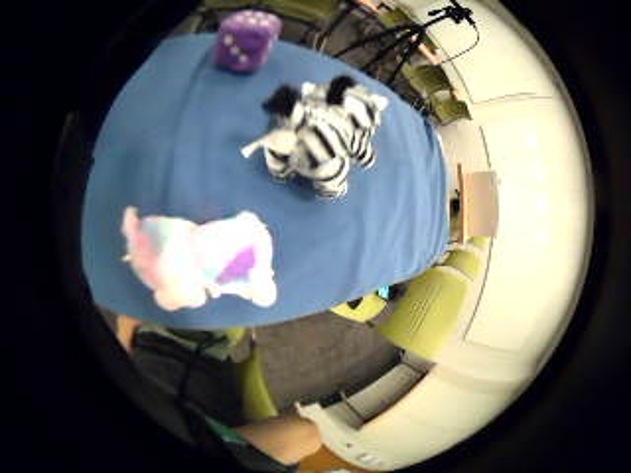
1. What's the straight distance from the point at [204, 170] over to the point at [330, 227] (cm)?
17.8 centimeters
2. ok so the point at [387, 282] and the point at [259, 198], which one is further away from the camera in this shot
the point at [387, 282]
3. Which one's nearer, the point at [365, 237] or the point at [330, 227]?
the point at [330, 227]
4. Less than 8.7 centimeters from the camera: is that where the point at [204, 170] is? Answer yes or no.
no
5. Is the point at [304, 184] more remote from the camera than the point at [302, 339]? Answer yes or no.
no
